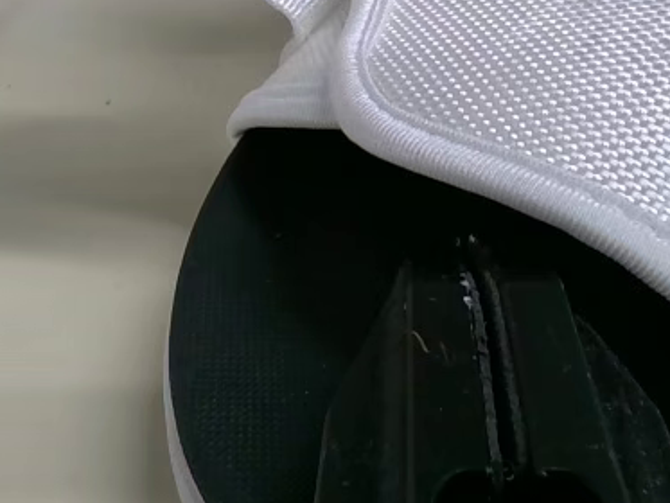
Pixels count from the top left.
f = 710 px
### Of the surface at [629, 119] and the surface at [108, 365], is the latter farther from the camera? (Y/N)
Y

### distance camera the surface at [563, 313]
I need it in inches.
3 inches

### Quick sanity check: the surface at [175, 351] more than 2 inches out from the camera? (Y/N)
Y

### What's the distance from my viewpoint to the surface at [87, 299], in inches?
5 inches

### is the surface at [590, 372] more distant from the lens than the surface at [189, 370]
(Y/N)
N

